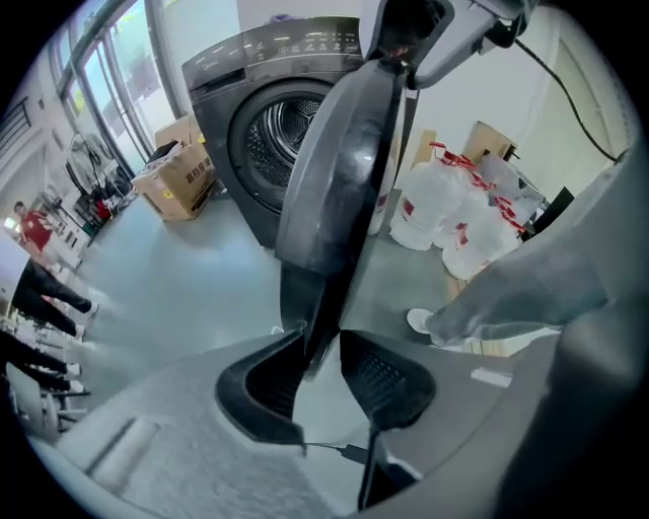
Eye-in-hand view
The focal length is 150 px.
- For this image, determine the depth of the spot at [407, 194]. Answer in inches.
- 25.5 in
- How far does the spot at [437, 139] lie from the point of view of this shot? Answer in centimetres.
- 84.6 cm
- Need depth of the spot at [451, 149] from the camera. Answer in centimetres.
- 87.9 cm
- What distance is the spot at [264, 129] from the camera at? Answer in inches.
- 13.8 in
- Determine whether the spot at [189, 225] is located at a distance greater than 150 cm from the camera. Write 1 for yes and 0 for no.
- 0
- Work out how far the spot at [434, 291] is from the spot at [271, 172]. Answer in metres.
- 0.933 m
